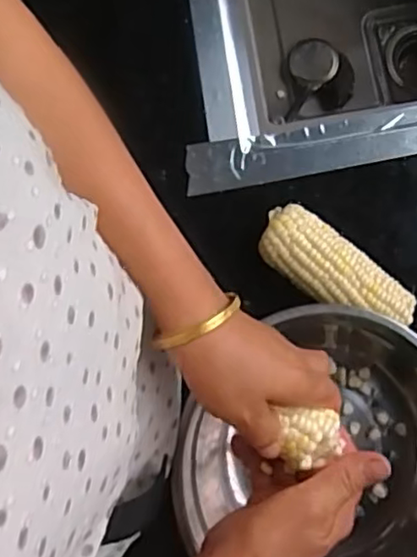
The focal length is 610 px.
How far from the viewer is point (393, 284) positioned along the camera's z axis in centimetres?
51.3

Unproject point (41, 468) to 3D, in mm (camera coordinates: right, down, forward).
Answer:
(-51, 58, 221)

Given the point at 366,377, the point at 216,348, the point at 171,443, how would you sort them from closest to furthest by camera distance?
the point at 216,348 < the point at 171,443 < the point at 366,377

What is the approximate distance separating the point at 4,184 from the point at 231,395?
0.209m

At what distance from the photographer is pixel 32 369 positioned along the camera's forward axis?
21.5 cm

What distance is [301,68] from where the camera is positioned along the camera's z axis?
0.767 meters

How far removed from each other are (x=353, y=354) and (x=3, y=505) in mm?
380

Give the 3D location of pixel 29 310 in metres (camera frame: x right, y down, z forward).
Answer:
(-0.056, 0.008, 0.211)

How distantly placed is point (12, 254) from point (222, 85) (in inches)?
16.62

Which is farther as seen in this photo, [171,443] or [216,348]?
[171,443]

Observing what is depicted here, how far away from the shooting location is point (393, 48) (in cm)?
80.5

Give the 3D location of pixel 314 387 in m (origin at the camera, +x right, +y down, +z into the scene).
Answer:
(0.069, 0.066, 0.405)

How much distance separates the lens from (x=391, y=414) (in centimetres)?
54.4

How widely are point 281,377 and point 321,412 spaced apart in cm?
6.2

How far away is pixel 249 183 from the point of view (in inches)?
22.35

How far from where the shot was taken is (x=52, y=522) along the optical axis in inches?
9.19

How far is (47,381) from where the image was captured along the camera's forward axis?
225 mm

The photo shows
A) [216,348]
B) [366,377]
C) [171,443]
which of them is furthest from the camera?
[366,377]

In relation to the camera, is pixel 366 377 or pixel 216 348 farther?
pixel 366 377

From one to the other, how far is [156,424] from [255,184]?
0.776ft

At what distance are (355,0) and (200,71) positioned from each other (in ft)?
1.153

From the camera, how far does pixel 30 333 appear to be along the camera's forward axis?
0.698 ft
